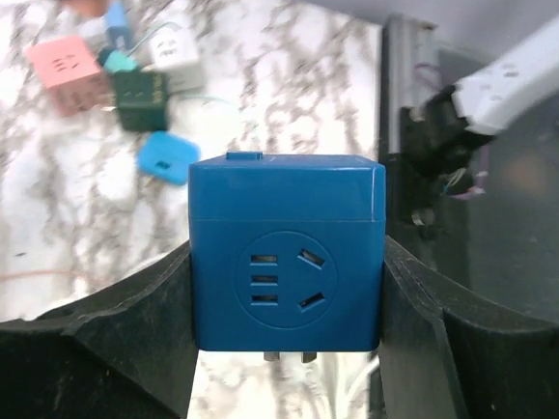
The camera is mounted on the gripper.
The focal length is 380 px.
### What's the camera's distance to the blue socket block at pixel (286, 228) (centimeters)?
From where the picture was taken, the blue socket block at pixel (286, 228) is about 11 cm away.

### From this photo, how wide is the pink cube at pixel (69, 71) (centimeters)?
The pink cube at pixel (69, 71) is roughly 6 cm across.

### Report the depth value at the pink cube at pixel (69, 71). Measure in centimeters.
The pink cube at pixel (69, 71) lies at roughly 42 cm from the camera.

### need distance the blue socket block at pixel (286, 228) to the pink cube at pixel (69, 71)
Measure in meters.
The 3D distance between the blue socket block at pixel (286, 228) and the pink cube at pixel (69, 71) comes to 0.43 m.

